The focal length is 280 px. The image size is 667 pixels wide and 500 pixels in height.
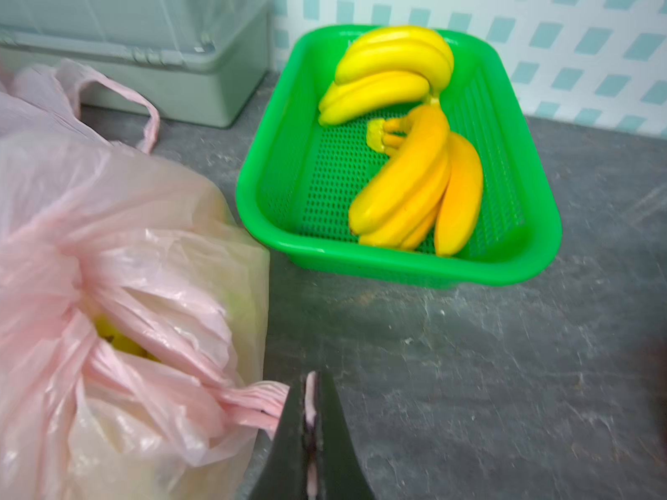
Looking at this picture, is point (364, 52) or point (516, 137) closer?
point (516, 137)

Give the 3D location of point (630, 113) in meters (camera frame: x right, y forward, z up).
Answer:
(0.479, 0.497, 0.208)

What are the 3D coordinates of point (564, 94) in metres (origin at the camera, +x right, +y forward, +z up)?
(0.381, 0.497, 0.243)

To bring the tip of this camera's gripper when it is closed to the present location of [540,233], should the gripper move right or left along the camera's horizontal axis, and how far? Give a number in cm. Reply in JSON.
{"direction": "right", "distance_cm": 17.1}

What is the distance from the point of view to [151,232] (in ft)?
0.429

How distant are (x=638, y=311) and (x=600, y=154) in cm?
24.2

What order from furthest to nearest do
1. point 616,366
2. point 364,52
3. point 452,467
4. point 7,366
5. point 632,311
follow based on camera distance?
1. point 364,52
2. point 632,311
3. point 616,366
4. point 452,467
5. point 7,366

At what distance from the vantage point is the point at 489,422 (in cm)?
25.2

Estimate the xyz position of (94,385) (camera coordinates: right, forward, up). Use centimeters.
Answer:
(-8.8, 9.6, -4.6)

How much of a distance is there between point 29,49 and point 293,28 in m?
0.411

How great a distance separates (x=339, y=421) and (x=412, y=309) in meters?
0.239

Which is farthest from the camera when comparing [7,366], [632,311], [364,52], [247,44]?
[247,44]

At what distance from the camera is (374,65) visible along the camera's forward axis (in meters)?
0.379

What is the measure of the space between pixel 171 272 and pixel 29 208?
0.206 feet

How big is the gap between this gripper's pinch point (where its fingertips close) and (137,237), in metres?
0.106

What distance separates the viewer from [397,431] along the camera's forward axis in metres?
0.243

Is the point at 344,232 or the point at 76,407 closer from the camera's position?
the point at 76,407

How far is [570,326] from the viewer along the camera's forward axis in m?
0.301

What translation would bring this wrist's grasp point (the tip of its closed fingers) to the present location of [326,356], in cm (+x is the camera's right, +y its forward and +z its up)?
(0.1, 17.3, -4.6)

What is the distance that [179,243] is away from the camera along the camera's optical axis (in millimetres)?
134

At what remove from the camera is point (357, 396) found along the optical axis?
0.835ft

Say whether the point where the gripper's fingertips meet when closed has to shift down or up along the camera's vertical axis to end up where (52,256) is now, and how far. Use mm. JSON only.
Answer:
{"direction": "up", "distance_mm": 45}

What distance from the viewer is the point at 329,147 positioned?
0.422m

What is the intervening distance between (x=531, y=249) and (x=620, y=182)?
1.009 ft

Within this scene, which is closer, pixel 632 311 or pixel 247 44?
pixel 632 311

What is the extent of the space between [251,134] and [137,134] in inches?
7.11

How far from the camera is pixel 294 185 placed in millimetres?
348
